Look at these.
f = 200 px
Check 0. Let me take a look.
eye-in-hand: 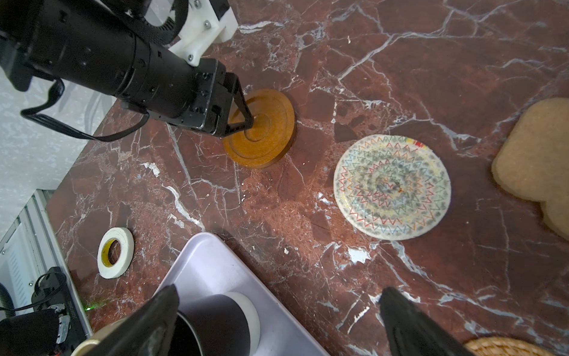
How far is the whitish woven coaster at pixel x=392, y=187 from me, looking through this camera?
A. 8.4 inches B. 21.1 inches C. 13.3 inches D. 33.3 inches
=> A
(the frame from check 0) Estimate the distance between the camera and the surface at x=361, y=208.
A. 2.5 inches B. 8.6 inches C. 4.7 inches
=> B
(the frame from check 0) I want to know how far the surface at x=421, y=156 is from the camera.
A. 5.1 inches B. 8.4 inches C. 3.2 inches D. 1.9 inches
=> B
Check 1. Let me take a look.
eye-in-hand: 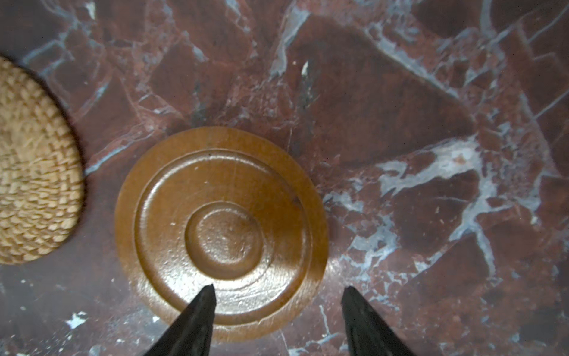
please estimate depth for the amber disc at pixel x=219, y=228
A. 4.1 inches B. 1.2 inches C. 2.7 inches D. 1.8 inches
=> A
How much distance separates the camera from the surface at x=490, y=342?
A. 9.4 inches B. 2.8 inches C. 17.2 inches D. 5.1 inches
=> D
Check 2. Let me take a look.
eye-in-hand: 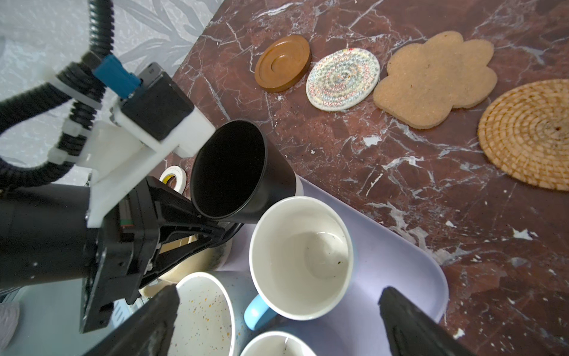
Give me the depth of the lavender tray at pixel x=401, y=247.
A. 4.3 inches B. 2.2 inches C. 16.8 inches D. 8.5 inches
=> D
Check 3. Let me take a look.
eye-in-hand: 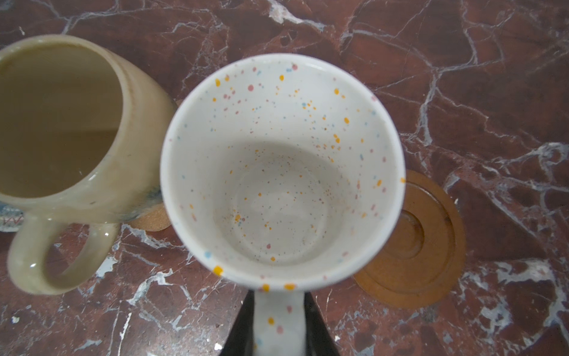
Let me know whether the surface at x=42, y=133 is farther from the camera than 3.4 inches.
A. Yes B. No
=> A
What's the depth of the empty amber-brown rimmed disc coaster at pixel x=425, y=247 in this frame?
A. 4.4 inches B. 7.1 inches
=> B
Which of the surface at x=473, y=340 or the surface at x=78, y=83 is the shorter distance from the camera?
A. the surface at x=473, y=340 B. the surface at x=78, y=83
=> B
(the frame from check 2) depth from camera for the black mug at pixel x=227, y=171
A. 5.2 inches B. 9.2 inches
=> B
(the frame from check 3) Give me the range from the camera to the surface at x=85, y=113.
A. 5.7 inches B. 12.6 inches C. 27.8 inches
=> A
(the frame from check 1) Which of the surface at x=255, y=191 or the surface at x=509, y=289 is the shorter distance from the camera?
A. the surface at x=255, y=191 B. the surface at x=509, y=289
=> A
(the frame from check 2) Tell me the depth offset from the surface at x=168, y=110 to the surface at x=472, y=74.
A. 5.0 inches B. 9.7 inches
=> A
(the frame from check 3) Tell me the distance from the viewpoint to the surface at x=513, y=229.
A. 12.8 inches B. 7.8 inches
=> B
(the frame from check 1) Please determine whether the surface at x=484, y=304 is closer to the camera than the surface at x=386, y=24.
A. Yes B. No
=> B
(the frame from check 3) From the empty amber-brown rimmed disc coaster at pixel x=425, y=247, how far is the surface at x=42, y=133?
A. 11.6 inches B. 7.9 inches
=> A
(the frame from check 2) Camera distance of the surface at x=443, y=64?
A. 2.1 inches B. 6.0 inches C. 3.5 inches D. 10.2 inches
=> D
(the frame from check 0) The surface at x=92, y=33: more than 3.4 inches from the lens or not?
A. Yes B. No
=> A
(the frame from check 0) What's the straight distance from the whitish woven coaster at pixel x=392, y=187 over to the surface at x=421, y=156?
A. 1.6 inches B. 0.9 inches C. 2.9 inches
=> A
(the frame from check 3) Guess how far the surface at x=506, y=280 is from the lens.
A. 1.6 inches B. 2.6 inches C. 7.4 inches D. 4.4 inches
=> C
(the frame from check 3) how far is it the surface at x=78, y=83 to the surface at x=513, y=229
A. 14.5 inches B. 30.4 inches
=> A
